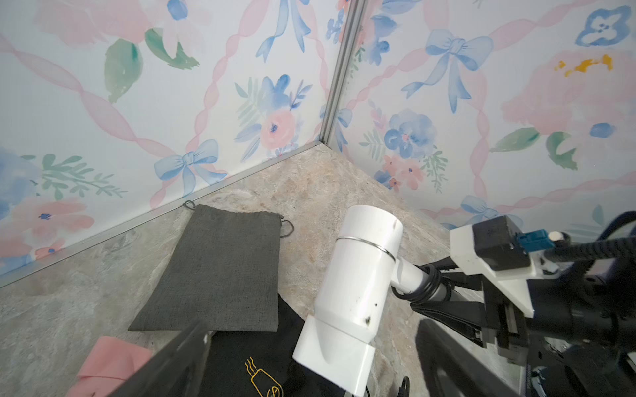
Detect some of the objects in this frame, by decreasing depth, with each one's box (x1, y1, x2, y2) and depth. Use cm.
- gray drawstring bag: [128, 204, 281, 332], 40.3 cm
- black drawstring bag: [199, 295, 345, 397], 33.4 cm
- pink cloth: [66, 336, 152, 397], 26.7 cm

